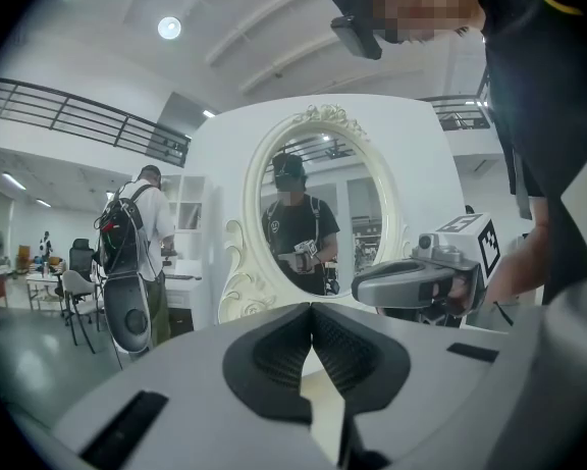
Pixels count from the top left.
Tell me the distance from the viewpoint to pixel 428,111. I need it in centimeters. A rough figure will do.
63cm.
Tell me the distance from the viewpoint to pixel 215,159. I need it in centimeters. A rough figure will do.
204cm.
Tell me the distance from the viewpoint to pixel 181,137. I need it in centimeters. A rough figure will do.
289cm.
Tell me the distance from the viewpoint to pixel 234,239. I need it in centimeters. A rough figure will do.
36cm.
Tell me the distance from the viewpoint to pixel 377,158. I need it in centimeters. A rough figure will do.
51cm.
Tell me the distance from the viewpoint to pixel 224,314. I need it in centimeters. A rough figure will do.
34cm.
